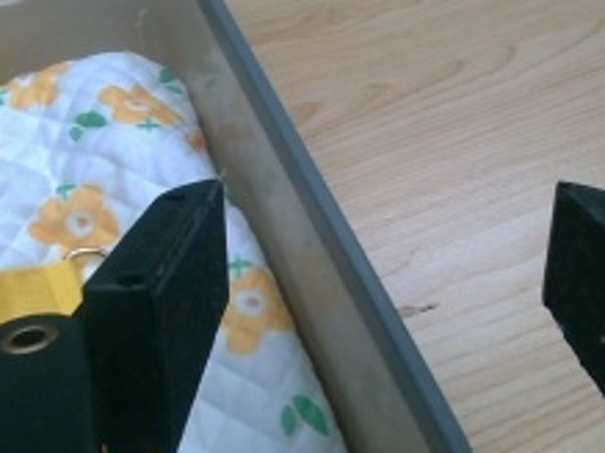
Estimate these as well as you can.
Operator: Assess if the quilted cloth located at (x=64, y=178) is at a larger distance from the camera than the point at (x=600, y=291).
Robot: yes
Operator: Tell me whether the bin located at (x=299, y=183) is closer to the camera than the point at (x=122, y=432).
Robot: no
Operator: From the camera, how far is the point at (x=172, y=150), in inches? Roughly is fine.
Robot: about 8 in
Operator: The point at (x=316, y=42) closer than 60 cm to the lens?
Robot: yes
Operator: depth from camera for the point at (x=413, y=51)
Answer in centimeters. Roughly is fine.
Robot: about 31 cm
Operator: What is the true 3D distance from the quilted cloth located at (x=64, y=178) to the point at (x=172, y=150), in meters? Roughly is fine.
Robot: about 0.04 m
